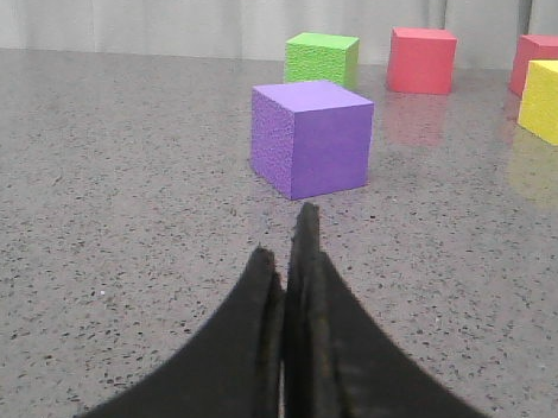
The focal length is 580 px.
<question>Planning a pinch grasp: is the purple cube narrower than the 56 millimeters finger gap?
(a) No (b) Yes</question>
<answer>a</answer>
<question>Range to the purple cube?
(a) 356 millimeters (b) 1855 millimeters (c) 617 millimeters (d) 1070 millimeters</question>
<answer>a</answer>
